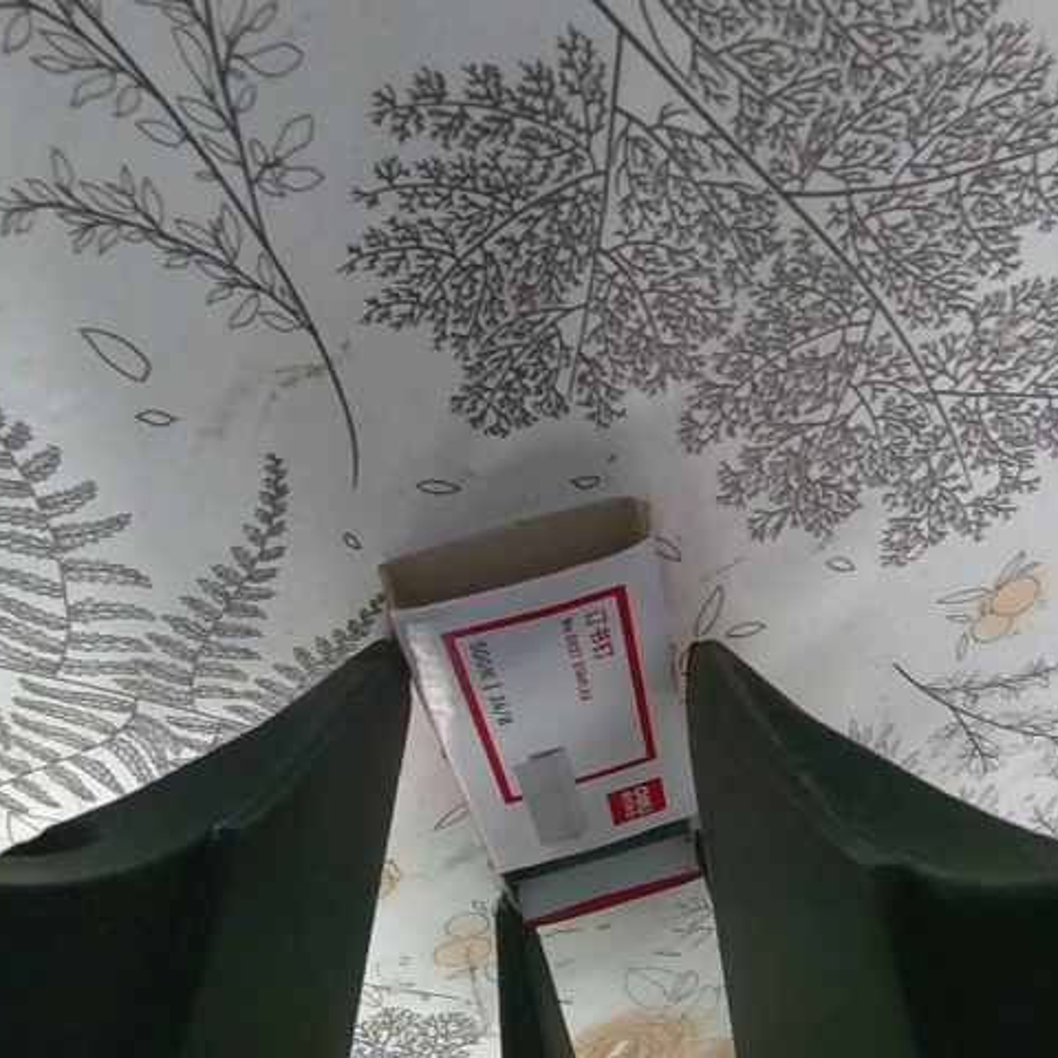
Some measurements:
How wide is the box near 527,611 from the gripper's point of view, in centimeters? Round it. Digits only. 4
